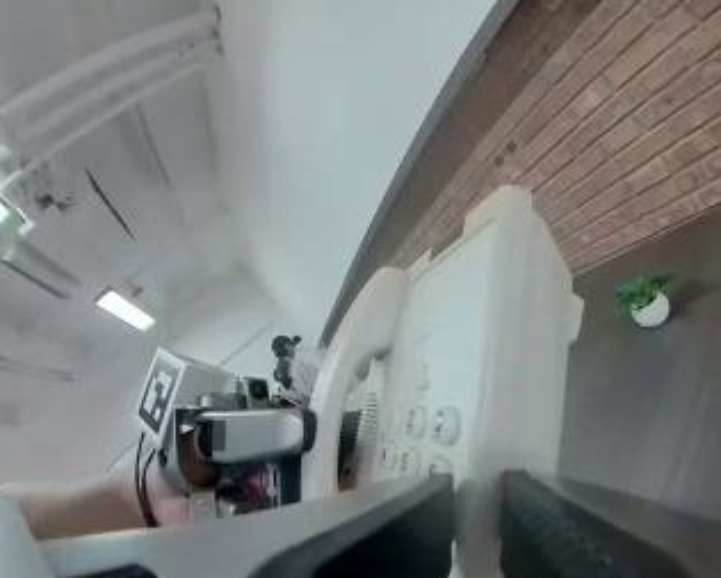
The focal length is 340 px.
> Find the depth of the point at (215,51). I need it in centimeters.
178.9
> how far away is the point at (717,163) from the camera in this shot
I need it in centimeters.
45.3
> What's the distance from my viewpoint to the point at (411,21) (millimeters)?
778
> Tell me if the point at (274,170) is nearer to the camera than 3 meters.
Yes
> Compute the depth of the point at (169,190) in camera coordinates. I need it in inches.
120.3
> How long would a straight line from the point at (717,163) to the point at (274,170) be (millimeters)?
2132
